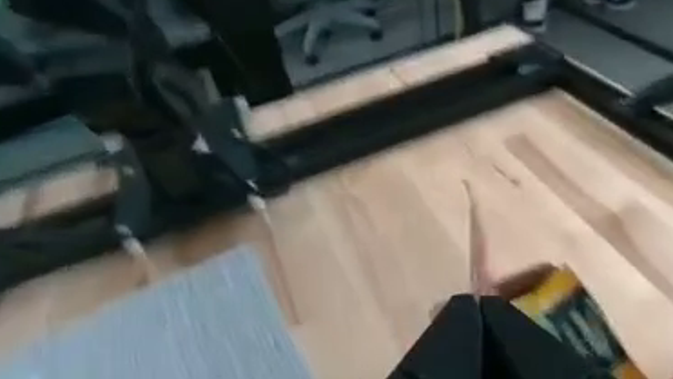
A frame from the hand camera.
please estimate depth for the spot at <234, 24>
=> Depth: 81.1 cm.
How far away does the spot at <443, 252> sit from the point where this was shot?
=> Around 41.1 cm.
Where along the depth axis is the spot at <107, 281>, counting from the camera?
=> 49.3 cm from the camera.
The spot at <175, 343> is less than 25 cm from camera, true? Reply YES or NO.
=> NO
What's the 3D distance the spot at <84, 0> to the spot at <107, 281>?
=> Around 28.3 cm.
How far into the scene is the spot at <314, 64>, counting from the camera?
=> Looks like 304.1 cm.
